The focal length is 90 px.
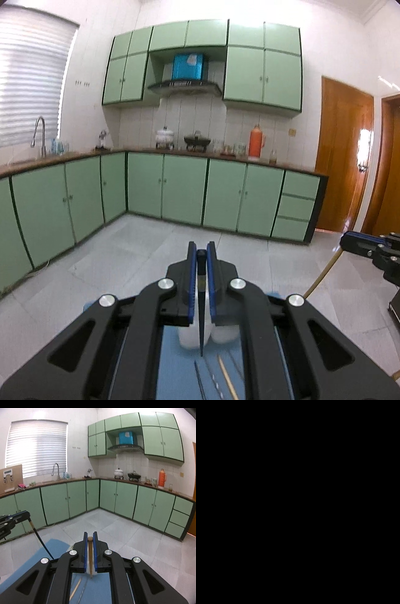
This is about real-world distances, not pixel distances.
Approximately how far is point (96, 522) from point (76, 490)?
741 mm

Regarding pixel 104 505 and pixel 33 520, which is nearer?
pixel 33 520

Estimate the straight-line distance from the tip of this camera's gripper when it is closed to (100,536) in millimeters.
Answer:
1341

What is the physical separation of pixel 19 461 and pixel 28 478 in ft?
1.476

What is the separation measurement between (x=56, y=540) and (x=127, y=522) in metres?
1.528

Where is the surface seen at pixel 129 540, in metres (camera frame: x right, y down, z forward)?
(0.494, 0.520, 1.312)

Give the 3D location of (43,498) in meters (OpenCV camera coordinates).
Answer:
(-0.869, -0.135, 1.305)

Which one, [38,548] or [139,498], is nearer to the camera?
[38,548]

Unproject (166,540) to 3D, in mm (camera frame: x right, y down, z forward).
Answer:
(1233, 582, 1207)

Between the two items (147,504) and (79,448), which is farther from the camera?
(79,448)

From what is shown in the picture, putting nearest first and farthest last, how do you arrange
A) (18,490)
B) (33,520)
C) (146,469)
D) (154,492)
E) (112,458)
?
(18,490) → (33,520) → (154,492) → (146,469) → (112,458)

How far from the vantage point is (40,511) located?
131.7 centimetres

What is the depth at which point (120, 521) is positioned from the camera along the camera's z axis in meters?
1.838

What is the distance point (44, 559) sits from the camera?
0.186 ft

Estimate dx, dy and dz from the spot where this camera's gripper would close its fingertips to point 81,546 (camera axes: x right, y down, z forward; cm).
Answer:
(-0.7, -0.2, -4.1)

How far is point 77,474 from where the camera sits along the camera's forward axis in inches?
89.33

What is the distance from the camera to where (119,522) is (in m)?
1.782

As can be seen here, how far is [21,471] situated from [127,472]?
229.7 cm

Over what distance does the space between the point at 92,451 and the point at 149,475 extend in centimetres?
155.0

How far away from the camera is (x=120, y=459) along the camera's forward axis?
218.9 centimetres

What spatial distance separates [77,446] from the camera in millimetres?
2012

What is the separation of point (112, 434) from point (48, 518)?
2448mm

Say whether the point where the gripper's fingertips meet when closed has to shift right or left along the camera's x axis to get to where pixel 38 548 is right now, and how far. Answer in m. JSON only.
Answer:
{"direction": "left", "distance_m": 0.814}

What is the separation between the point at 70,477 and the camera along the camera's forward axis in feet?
6.830

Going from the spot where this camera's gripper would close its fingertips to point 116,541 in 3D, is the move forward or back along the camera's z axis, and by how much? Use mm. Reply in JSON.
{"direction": "forward", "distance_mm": 1161}

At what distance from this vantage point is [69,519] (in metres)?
1.827

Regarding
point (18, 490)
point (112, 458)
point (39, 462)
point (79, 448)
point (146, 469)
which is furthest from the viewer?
point (112, 458)
